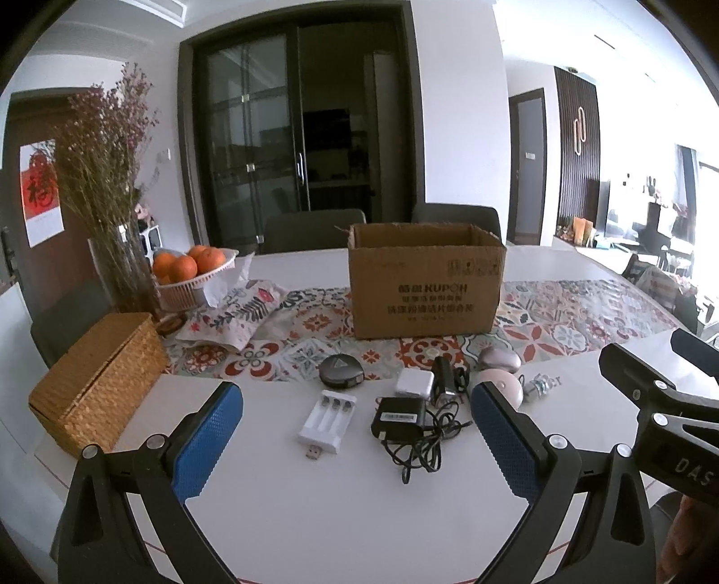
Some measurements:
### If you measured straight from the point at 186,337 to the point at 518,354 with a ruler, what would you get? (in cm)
54.2 centimeters

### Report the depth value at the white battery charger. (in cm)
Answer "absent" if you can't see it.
29.7 centimeters

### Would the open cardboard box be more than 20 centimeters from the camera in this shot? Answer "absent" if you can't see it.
Yep

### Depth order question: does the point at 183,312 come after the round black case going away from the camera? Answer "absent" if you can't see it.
Yep

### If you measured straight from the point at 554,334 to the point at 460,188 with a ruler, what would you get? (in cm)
138.5 centimeters

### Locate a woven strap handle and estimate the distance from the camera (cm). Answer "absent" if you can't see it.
absent

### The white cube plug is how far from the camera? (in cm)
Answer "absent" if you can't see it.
30.7 centimeters

